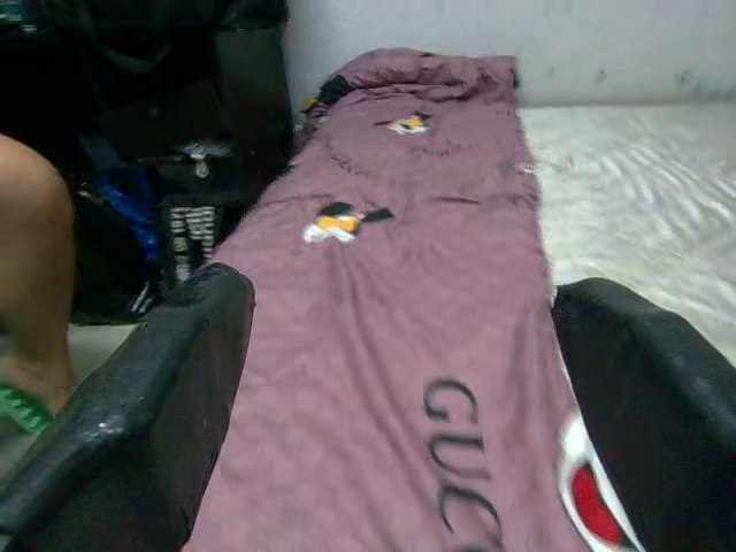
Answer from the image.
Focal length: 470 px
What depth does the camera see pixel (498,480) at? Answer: About 32.0 cm.
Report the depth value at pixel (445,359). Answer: The depth is 41.3 cm.
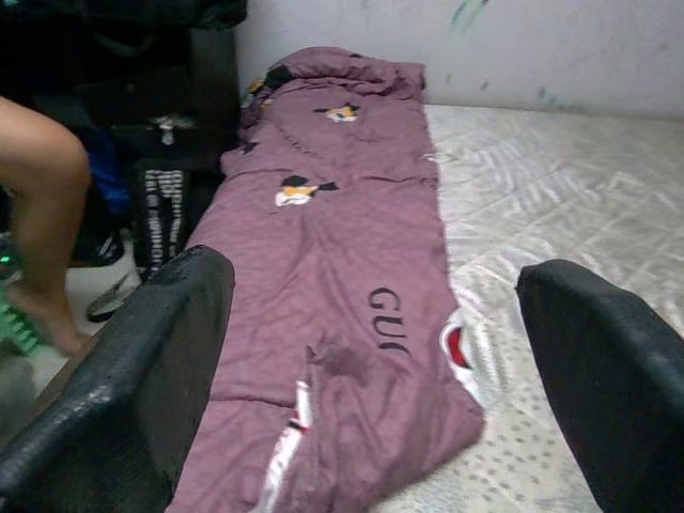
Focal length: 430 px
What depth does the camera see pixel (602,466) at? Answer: About 7.2 cm.
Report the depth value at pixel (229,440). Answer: The depth is 41.9 cm.
